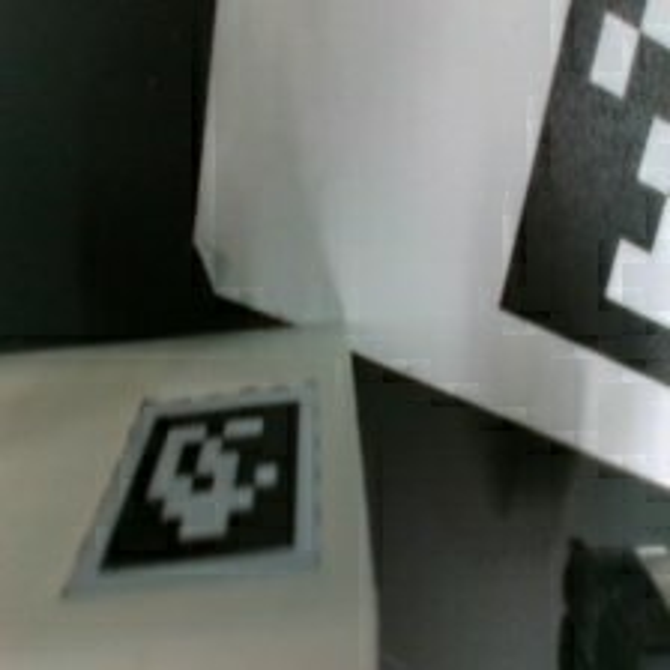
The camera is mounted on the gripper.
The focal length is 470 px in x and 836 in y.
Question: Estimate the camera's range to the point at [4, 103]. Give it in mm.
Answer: Roughly 75 millimetres from the viewpoint.

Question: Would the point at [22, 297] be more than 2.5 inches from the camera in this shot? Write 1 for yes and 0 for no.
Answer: 1

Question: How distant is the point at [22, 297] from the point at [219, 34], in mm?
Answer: About 43 millimetres, straight-line.

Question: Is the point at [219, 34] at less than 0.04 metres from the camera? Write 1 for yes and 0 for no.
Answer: 0

